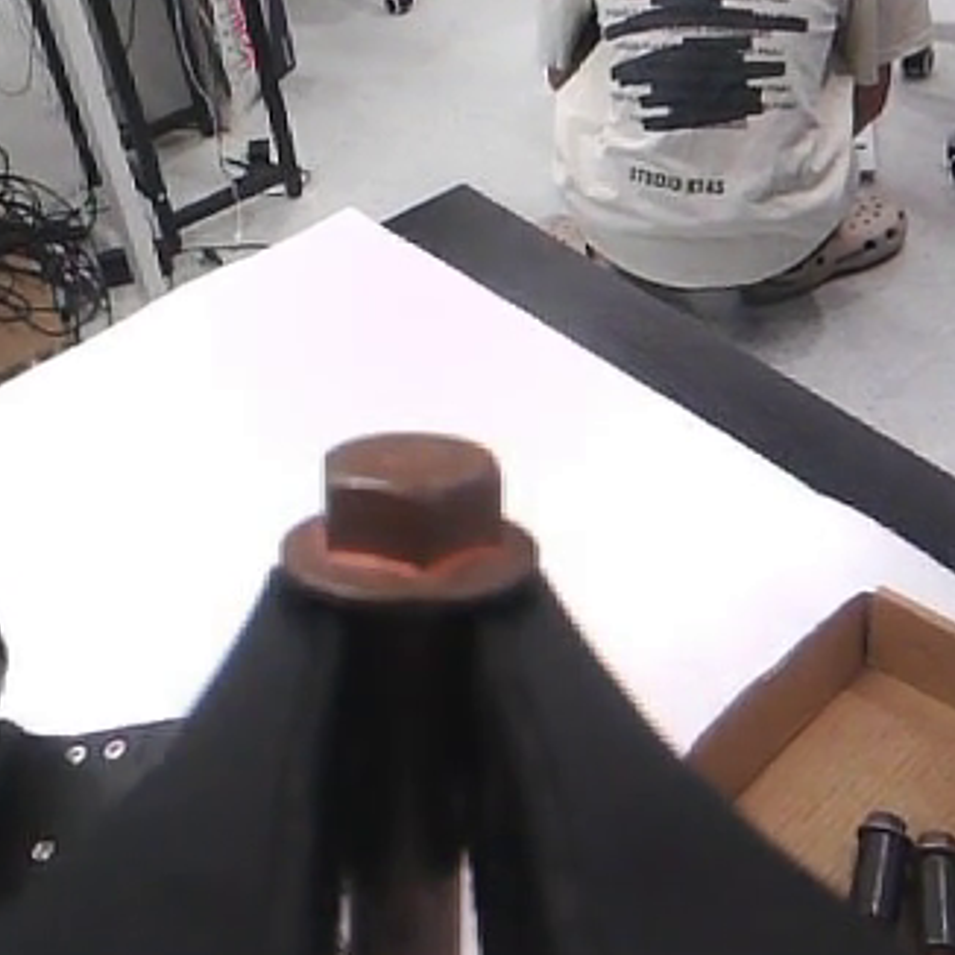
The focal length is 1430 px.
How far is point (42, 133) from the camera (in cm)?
288.4
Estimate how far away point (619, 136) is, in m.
1.811
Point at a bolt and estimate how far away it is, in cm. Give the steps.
Pixel: (411, 511)
Edges: (410, 435), (410, 599)
Size in pixels = 599 - 435 = 164 px
Actual size: about 1.3 cm
Distance = focal length * actual size / size in pixels = 1430 * 1.3 / 164 = 11.3 cm
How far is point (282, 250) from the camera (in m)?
0.986
